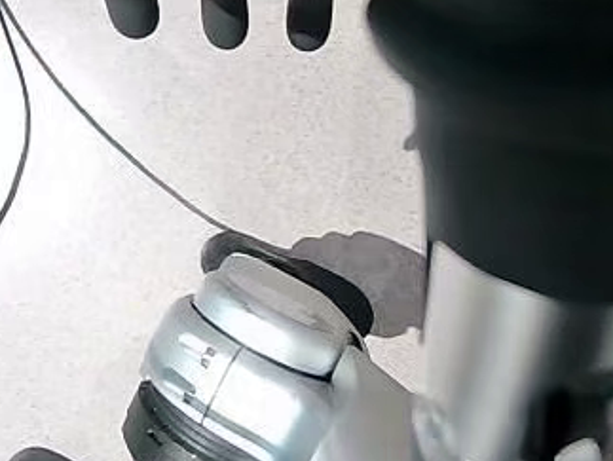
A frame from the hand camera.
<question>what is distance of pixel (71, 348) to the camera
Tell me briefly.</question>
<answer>61.3 cm, roughly.</answer>
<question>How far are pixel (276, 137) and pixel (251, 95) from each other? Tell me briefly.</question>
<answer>approx 5.4 cm</answer>
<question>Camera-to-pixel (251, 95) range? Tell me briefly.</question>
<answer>Approximately 63.6 cm.</answer>
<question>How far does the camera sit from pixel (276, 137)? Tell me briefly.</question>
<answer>Somewhere near 64.3 cm.</answer>
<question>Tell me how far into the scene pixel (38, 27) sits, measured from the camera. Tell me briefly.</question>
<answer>The camera is 59.2 cm from pixel (38, 27).</answer>
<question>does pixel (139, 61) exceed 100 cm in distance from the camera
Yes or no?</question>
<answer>No.</answer>
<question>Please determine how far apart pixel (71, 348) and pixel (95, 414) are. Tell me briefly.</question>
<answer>It comes to 7.6 cm.</answer>
